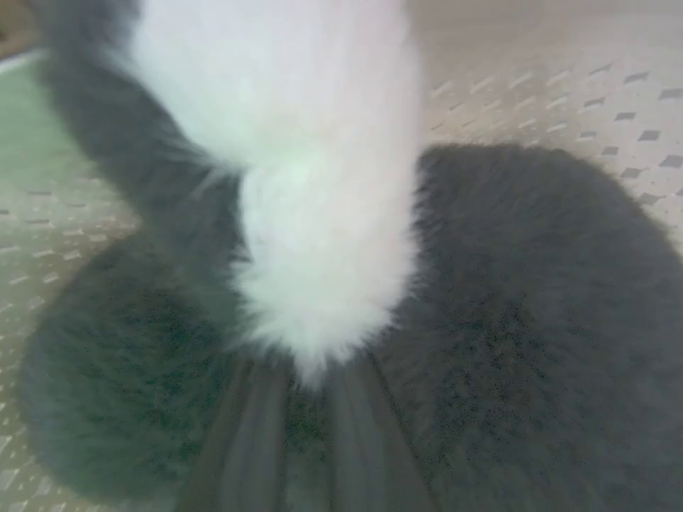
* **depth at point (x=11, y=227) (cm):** 9.9
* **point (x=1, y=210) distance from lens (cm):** 9.4
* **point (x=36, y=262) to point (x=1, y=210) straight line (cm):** 2.2
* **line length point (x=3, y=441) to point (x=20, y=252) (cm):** 6.6
